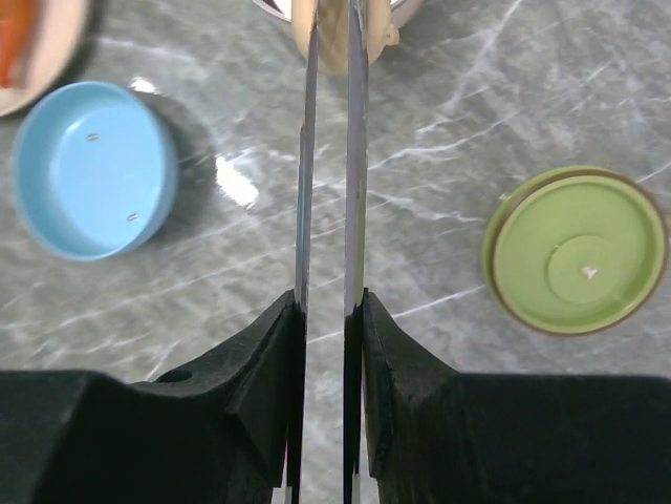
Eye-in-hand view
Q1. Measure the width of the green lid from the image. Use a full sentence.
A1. The span of the green lid from edge to edge is 10.9 cm.

